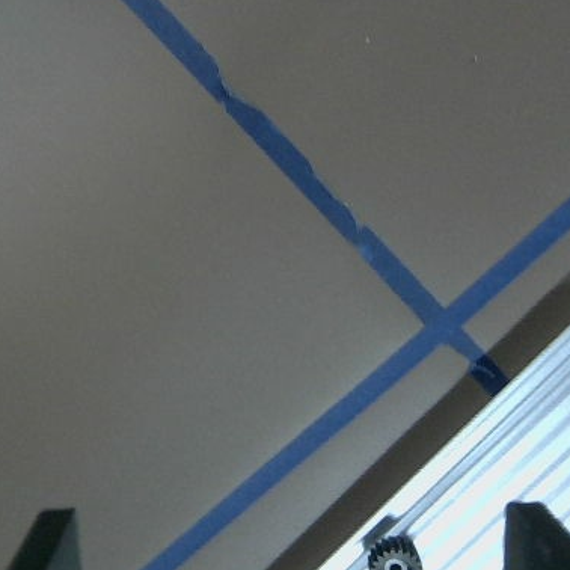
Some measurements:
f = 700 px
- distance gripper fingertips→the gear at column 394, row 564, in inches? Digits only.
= 6.1
